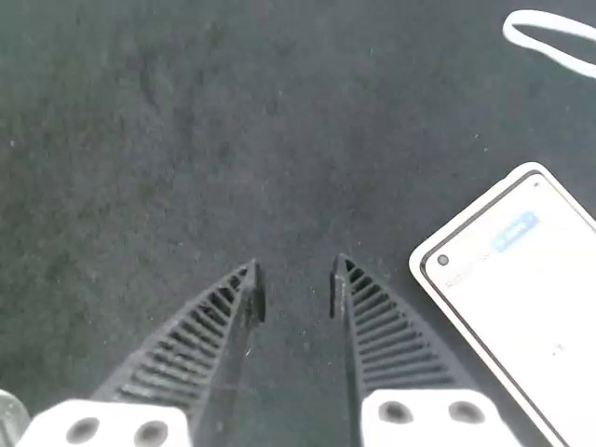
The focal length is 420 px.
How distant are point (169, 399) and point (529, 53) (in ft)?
0.69

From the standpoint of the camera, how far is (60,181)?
20.1 centimetres

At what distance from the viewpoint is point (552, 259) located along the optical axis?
0.18 meters

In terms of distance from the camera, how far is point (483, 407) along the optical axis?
0.08 meters

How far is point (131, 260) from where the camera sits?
193 millimetres

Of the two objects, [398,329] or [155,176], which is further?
[155,176]

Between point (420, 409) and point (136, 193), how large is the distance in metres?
0.16

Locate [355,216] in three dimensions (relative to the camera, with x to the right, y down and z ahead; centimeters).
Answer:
(2.8, -0.1, 19.1)

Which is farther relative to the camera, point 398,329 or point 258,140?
point 258,140

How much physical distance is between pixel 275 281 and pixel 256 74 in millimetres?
100

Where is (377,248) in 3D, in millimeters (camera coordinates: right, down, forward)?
(38, 13, 189)

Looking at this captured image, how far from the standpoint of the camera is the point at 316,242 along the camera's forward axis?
7.50 inches

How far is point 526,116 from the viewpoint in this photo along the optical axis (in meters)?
0.19

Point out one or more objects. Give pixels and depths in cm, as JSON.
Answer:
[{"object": "phone", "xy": [507, 306], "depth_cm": 17.7}]

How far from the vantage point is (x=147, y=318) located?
7.41 inches

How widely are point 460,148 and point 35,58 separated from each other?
21.2 centimetres

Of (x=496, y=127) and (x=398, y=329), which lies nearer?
(x=398, y=329)

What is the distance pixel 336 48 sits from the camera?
0.671 feet
